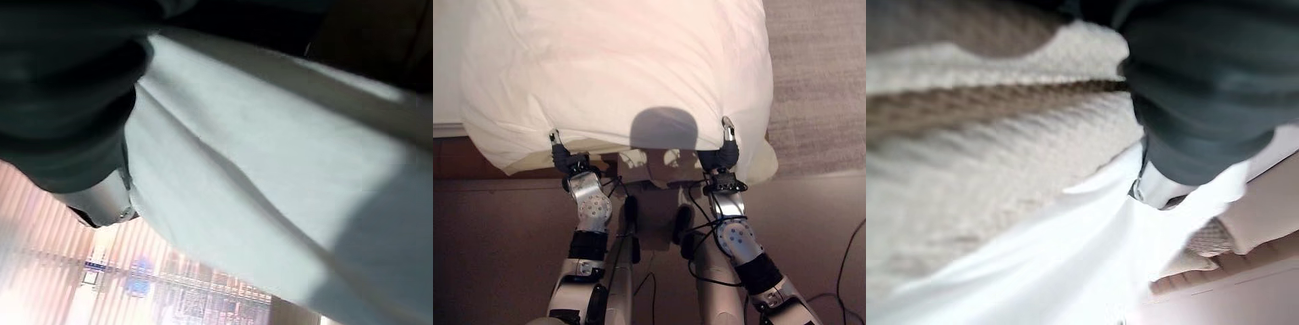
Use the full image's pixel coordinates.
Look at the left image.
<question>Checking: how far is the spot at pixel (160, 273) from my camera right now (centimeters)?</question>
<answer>105.9 cm from the camera.</answer>
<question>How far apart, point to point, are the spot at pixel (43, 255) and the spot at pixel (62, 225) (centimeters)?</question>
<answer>approx 14.2 cm</answer>
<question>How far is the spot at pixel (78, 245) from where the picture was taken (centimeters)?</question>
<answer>Looks like 104.5 cm.</answer>
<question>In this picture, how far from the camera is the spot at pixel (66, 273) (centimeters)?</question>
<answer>100.6 cm, roughly.</answer>
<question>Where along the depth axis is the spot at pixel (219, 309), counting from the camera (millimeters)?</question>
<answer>I'd estimate 1043 mm.</answer>
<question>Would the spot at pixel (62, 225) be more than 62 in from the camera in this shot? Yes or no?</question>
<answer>No</answer>
